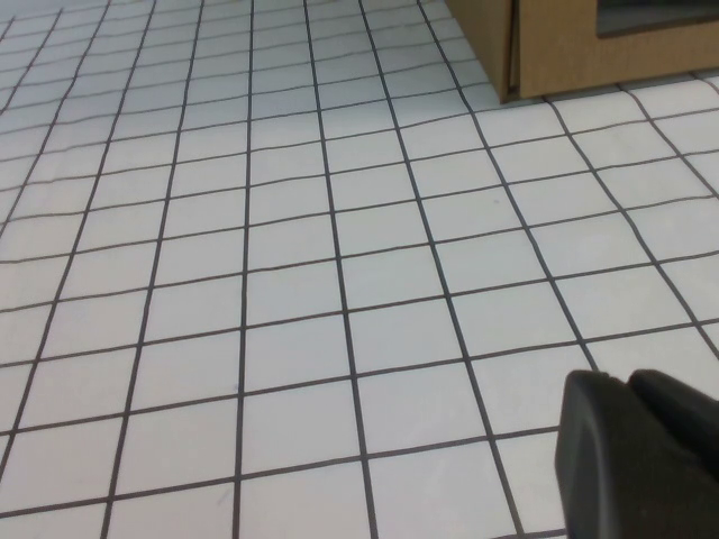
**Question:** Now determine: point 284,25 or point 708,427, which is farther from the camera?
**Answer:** Point 284,25, it's more distant.

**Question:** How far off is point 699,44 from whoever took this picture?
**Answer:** Close to 41.1 cm.

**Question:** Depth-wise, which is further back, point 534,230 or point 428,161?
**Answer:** Point 428,161 lies farther out.

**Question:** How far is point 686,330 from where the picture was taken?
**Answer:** About 28.3 cm from the camera.

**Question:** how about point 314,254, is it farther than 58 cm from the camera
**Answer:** no

